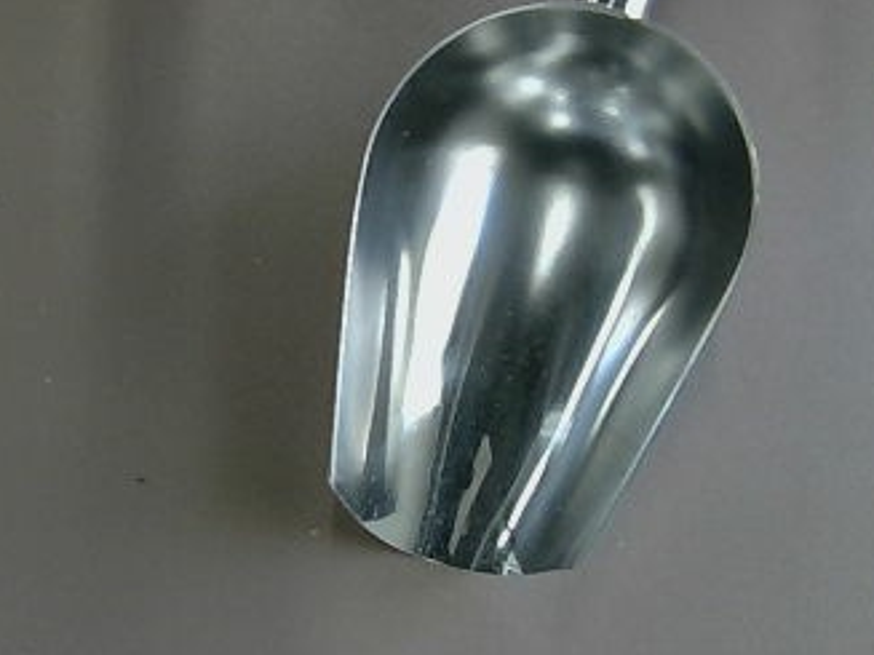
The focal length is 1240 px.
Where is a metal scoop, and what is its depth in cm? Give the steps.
Location: (557, 199)
Endpoints: (405, 80), (753, 196)
Apparent size = √((753 − 405)² + (196 − 80)²) = 367 px
Real size ≈ 9.0 cm
Distance from the camera = focal length × real size / apparent size = 1240 × 9.0 / 367 = 30.4 cm
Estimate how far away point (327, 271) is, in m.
0.348
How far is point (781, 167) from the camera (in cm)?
34.2
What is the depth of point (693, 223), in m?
0.312
